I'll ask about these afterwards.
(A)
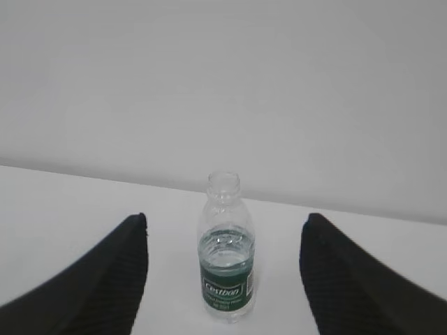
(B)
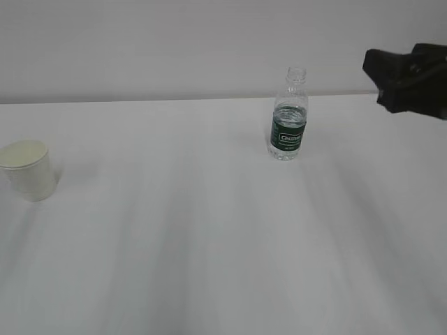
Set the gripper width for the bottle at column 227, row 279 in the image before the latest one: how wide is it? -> about 5.7 centimetres
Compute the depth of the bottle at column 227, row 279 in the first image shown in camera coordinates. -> about 33.8 centimetres
